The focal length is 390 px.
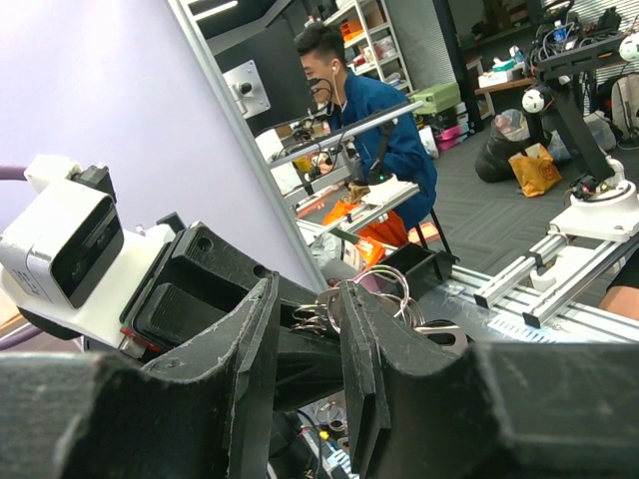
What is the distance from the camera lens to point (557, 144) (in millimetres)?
2979

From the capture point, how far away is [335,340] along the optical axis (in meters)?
0.190

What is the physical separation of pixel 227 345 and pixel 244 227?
769mm

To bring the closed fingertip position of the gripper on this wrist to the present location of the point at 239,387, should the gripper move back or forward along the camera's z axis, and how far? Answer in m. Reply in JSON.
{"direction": "back", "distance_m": 0.084}

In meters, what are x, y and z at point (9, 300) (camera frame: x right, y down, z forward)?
(-0.435, 0.083, 0.542)

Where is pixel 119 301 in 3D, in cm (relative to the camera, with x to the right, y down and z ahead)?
(-9.5, 2.8, 18.4)

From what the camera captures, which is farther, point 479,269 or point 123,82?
point 479,269

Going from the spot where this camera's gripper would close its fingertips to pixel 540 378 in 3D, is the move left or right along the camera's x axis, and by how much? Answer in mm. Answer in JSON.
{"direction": "right", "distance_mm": 22}

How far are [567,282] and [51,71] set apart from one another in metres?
0.958

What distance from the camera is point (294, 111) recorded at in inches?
35.96

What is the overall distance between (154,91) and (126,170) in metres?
0.153

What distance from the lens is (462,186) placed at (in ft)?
11.653

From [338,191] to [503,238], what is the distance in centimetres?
126.4

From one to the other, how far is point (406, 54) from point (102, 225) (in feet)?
17.321

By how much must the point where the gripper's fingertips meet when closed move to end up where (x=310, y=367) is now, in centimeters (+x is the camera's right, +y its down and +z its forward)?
(-0.2, 4.5, 4.6)

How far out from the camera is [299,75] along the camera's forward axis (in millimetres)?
878

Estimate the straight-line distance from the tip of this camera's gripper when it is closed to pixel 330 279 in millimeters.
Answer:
815

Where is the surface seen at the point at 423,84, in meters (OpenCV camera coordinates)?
(1.278, -1.945, 4.820)

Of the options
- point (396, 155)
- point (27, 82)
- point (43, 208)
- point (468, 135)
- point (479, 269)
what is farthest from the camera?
point (468, 135)

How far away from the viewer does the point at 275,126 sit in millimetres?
936

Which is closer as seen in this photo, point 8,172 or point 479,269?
point 8,172

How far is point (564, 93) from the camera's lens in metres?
0.690

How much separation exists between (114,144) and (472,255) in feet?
7.295

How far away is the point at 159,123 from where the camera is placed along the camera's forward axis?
2.382 ft

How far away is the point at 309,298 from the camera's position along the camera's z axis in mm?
198

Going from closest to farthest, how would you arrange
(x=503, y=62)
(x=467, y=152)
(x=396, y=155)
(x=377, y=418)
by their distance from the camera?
(x=377, y=418), (x=396, y=155), (x=503, y=62), (x=467, y=152)

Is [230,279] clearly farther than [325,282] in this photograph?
No
